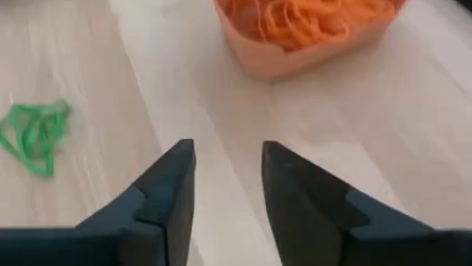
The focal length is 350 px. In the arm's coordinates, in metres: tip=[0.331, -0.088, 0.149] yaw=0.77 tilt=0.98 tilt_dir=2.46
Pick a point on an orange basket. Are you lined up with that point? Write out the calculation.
Orange basket: at (317, 0)
Going straight down, the gripper lands at: (253, 251)
Error right in the image ≈ 0.071 m
Error up in the image ≈ 0.185 m
Image right, in the arm's axes = (cos(yaw), sin(yaw)) = (cos(0.77), sin(0.77)) = (0.718, 0.696)
Image up, in the arm's axes = (-sin(yaw), cos(yaw)) = (-0.696, 0.718)
Move = error right × image right + error up × image up = 0.071 × (0.718, 0.696) + 0.185 × (-0.696, 0.718) = (-0.078, 0.182) m
New position = tip + move = (0.331, -0.088) + (-0.078, 0.182) = (0.253, 0.094) m
Length of the move = √((-0.078)² + 0.182²) = 0.198 m
Lined up (within 0.02 m)? 0.198 ≥ 0.02, so no
